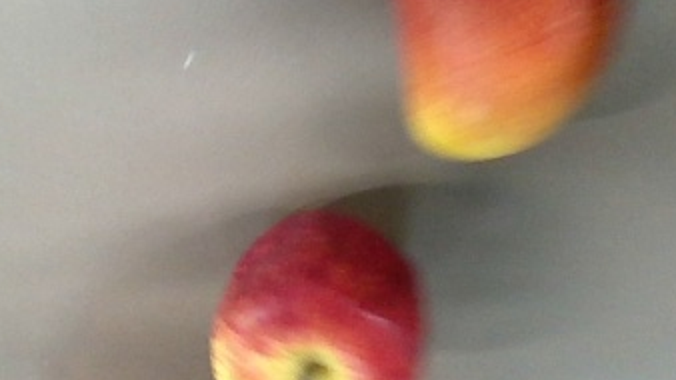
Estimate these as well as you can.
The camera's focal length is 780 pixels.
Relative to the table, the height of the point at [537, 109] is 5 cm.
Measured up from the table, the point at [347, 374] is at 6 cm.
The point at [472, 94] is 5 cm above the table.
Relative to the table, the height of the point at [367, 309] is 6 cm.
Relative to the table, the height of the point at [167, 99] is 0 cm.
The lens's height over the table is 24 cm.
